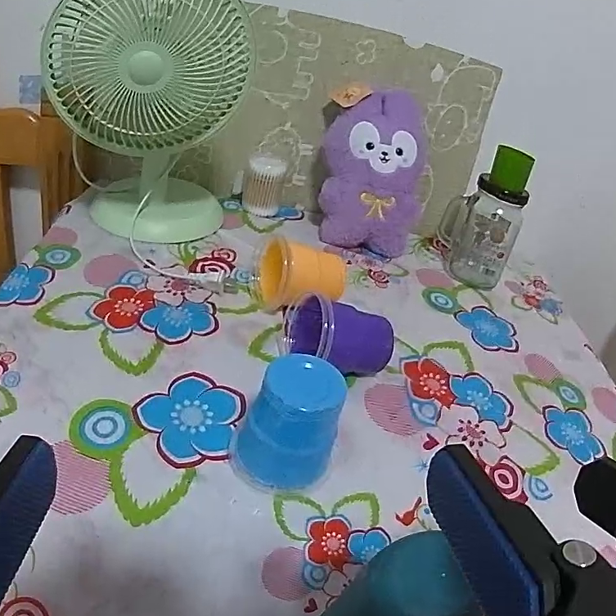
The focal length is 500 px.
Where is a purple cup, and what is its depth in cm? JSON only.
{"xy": [335, 332], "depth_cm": 38.7}
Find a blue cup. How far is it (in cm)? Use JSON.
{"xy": [285, 439], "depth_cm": 30.3}
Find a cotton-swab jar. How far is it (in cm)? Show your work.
Location: (267, 173)
Edges: (258, 214), (269, 155)
Size in pixels = √((269 - 258)² + (214 - 155)²) = 60 px
Physical size ≈ 8.4 cm
Depth = focal length × physical size / size in pixels = 500 × 8.4 / 60 = 70.0 cm
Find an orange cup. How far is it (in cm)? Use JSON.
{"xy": [294, 269], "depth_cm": 46.7}
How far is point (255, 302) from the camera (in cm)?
51.3
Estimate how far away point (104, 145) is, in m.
0.51
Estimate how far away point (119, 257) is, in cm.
54.9
